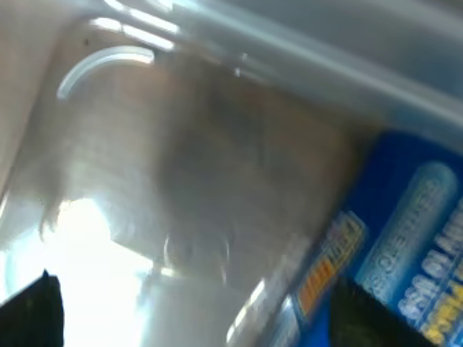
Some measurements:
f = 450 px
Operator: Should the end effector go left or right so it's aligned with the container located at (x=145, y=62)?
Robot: Left
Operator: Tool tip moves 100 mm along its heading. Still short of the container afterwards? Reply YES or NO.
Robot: NO
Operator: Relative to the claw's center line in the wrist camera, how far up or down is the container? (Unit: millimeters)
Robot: Up: 39 mm
